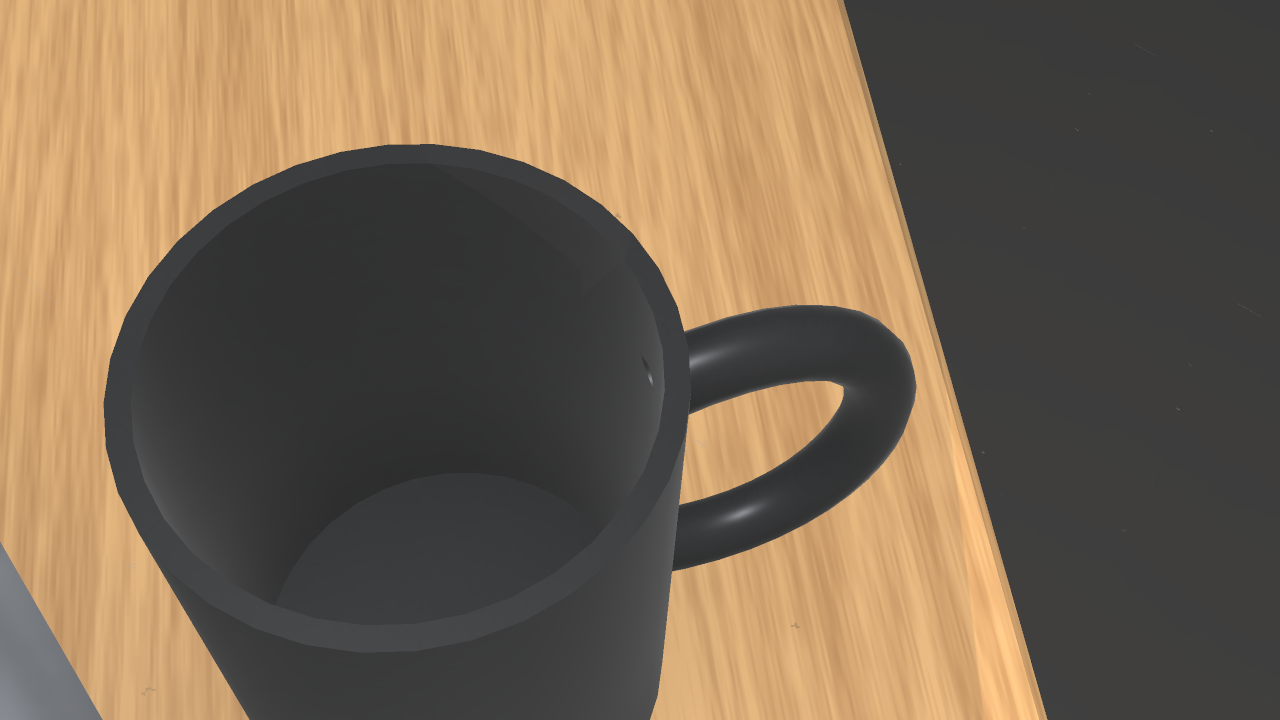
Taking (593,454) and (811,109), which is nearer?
(593,454)

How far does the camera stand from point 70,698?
0.22 metres

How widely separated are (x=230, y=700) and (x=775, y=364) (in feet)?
0.37

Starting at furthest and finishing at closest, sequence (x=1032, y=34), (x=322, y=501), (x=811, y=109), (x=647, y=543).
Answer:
(x=1032, y=34), (x=811, y=109), (x=322, y=501), (x=647, y=543)

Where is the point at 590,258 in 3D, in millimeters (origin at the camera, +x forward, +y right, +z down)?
(200, -6, -13)

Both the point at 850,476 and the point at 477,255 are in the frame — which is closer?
the point at 477,255

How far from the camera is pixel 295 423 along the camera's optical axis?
23.6cm

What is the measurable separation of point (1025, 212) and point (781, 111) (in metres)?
0.87

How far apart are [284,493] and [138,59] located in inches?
4.69

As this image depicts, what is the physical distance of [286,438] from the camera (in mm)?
236

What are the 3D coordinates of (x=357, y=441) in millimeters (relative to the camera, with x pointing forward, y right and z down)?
(252, -44, 13)

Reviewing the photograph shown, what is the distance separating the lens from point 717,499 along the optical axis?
24.7 cm

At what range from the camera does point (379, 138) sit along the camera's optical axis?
1.024 ft

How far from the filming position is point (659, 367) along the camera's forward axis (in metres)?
0.19

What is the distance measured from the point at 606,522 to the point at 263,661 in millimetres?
92

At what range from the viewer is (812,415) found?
0.28 meters

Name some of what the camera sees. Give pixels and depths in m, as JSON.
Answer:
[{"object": "mug", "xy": [452, 439], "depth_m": 0.261}]

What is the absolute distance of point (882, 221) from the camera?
0.30 m
